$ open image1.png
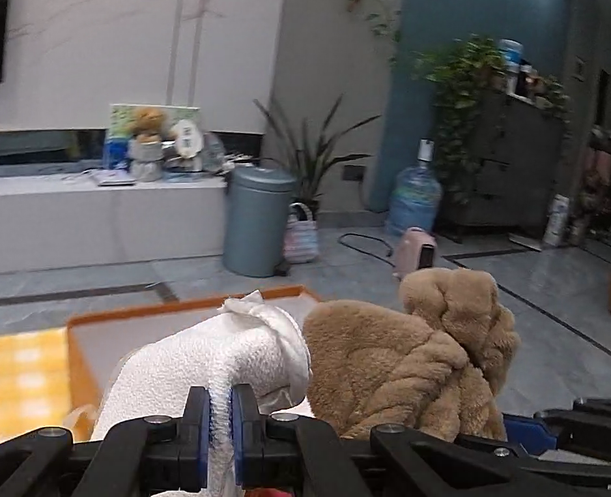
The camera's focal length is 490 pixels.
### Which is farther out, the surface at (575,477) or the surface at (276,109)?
The surface at (276,109)

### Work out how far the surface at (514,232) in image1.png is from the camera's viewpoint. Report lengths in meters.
Roughly 3.42 m

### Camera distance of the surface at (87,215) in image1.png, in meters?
Roughly 1.63 m

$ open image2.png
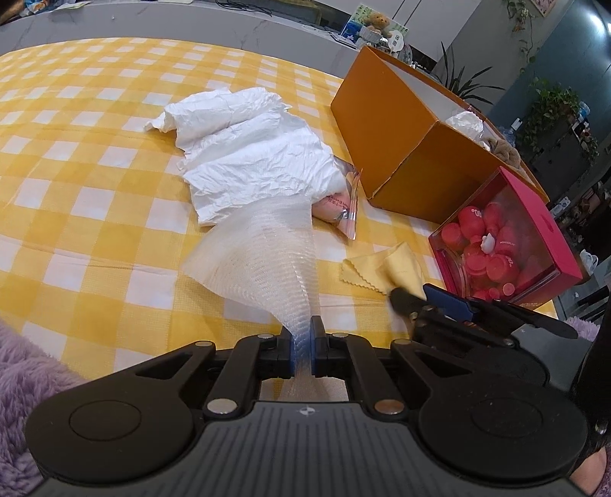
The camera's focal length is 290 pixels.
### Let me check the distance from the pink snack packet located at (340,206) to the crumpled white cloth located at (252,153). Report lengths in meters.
Roughly 0.08 m

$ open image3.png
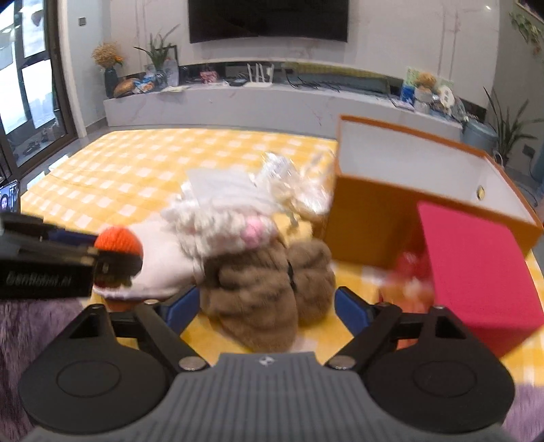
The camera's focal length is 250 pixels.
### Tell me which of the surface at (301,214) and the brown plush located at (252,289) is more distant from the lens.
The surface at (301,214)

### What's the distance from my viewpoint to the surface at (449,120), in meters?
Roughly 1.31 m

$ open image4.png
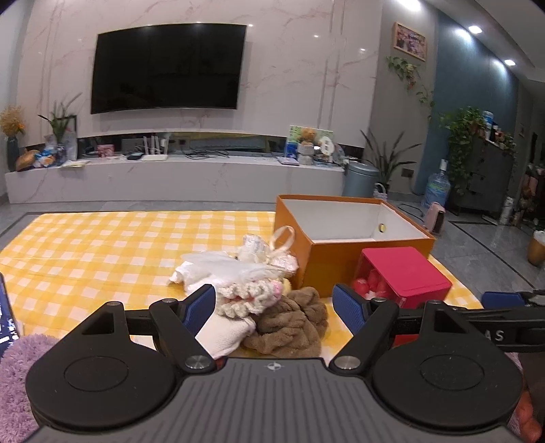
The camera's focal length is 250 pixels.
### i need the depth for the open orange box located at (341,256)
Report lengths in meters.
Roughly 0.39 m

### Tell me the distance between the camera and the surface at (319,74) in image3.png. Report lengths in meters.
Roughly 1.61 m

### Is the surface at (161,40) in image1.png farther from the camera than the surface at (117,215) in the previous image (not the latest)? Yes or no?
Yes

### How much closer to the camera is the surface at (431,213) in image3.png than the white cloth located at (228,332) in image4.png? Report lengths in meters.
0.08 m

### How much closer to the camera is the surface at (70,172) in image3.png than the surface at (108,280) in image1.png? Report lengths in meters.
1.13 m

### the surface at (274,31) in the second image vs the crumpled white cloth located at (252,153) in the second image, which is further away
The surface at (274,31) in the second image

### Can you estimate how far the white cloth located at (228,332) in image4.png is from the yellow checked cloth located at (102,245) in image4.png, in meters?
Roughly 0.40 m

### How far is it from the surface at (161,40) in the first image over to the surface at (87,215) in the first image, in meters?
Roughly 0.78 m

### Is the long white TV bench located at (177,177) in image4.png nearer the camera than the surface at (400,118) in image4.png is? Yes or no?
Yes

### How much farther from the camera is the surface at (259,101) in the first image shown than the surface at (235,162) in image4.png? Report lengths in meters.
0.36 m

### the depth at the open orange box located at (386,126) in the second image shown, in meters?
Roughly 0.26 m

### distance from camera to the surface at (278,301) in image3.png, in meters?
Roughly 0.22 m

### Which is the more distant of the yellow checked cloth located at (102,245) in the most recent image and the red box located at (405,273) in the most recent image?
The yellow checked cloth

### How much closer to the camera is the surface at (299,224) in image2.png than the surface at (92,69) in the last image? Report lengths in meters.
1.21 m

